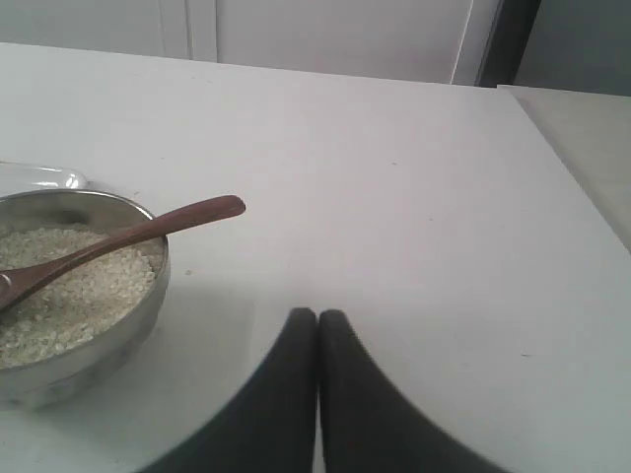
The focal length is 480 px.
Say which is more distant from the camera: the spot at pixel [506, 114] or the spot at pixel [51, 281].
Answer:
The spot at pixel [506, 114]
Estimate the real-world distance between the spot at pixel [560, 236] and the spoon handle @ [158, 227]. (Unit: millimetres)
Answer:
Roughly 363 mm
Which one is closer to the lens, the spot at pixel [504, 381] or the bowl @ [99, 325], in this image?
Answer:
The bowl @ [99, 325]
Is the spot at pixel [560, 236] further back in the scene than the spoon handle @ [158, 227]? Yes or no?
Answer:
Yes
